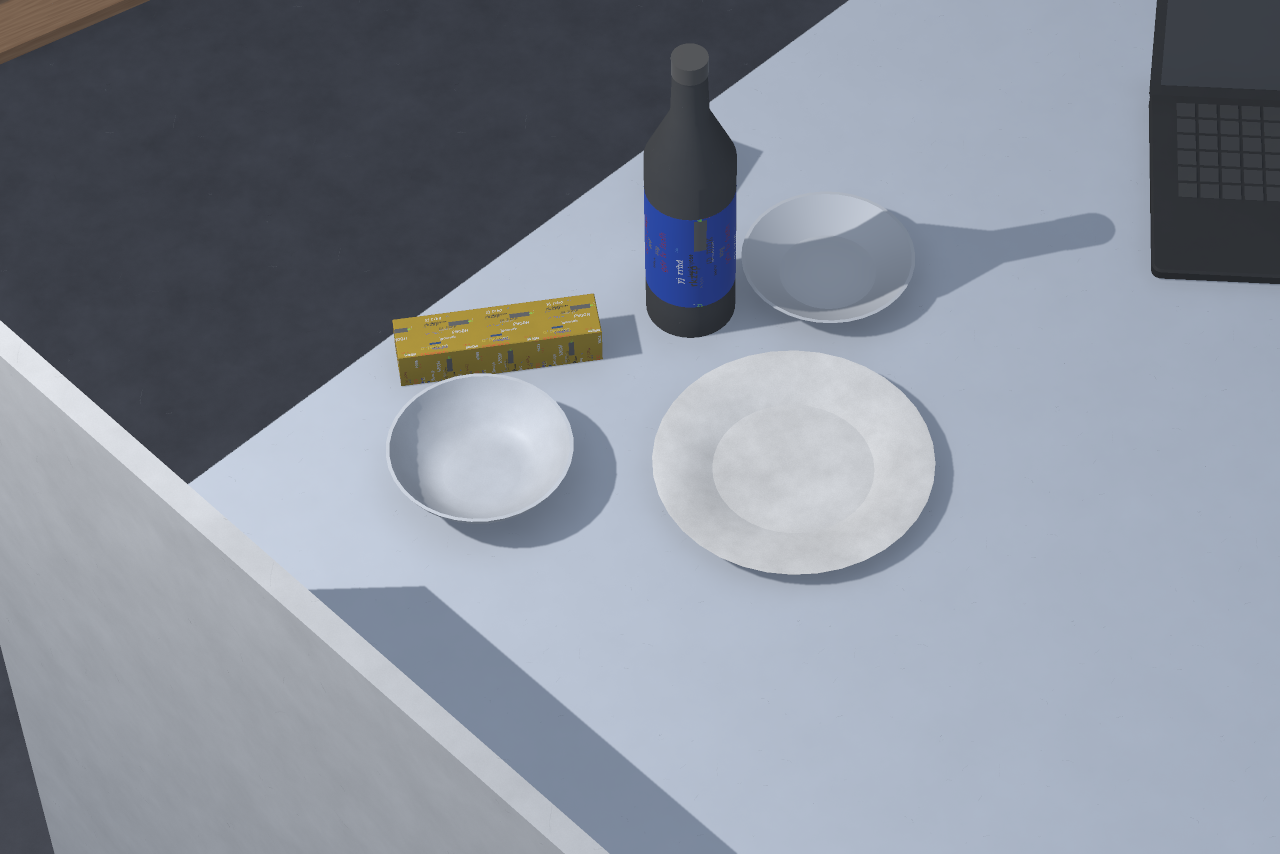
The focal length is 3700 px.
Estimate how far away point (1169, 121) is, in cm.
325.8
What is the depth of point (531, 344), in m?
3.083
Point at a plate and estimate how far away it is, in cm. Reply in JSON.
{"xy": [828, 257], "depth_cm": 317.6}
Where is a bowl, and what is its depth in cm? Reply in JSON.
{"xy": [479, 448], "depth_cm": 305.3}
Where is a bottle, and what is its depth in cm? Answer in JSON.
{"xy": [690, 208], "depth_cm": 299.9}
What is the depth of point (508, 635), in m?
2.941
